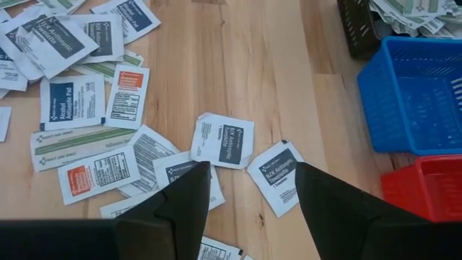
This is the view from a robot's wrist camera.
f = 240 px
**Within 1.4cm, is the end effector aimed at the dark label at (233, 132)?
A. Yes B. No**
B.

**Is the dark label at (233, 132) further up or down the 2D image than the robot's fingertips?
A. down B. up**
B.

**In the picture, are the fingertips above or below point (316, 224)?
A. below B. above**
B.

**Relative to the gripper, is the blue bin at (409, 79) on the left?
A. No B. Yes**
A.

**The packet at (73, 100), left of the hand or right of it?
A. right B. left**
B.

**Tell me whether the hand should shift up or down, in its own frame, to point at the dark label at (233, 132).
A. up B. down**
B.

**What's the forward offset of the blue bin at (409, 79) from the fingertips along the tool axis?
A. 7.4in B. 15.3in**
A.

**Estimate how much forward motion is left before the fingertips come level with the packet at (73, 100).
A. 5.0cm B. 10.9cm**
B.

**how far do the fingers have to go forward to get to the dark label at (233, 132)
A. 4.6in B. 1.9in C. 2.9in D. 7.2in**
A.

